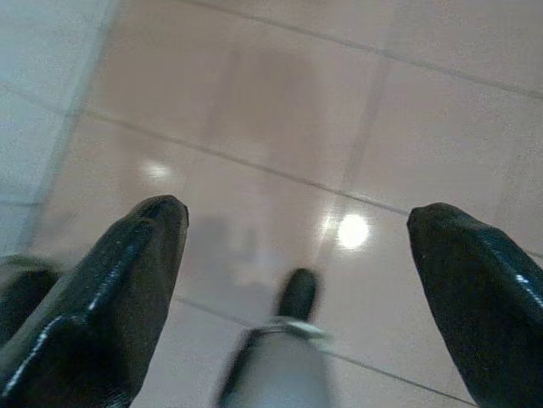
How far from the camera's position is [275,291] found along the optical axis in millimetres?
620

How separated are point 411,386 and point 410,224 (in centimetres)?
61.6

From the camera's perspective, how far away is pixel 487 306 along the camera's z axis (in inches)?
2.62

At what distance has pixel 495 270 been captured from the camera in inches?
2.55

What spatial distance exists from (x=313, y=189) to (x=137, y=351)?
1.905 ft

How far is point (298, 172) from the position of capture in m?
0.643

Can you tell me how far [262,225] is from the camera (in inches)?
25.06

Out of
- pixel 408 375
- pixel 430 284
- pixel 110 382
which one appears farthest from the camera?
pixel 408 375

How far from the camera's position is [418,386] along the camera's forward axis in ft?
1.940

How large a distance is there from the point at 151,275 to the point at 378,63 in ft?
2.226

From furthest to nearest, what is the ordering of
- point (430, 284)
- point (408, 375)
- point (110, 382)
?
point (408, 375), point (430, 284), point (110, 382)

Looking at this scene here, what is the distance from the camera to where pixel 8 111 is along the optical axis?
61.0cm

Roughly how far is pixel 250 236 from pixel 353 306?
0.222 metres

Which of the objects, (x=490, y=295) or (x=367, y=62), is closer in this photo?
(x=490, y=295)

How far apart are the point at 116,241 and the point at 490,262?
73 millimetres

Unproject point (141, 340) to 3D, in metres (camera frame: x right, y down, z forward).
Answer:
(-0.027, 0.029, 0.070)

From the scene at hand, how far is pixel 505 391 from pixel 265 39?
707 mm

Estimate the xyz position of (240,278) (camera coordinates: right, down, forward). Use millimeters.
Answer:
(-60, 143, 629)

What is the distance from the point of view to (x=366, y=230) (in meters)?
0.626

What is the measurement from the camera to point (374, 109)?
0.644m

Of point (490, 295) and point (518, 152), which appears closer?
point (490, 295)

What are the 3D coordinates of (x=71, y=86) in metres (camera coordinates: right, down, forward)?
(-0.402, -0.227, 0.681)

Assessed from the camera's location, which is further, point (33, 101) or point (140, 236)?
point (33, 101)
